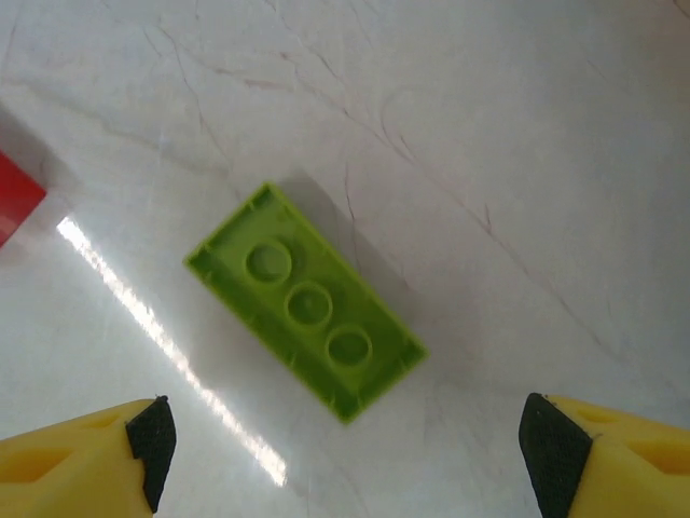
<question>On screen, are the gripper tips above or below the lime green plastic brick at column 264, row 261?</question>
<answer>below</answer>
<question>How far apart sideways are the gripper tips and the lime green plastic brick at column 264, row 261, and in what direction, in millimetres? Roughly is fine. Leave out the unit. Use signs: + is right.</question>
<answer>-22</answer>
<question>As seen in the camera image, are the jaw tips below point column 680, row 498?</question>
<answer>no</answer>
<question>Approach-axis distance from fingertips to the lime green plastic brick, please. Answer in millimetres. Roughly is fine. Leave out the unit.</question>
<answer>35</answer>
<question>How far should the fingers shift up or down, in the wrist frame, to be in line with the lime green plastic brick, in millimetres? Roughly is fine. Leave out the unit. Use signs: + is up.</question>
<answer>+21</answer>
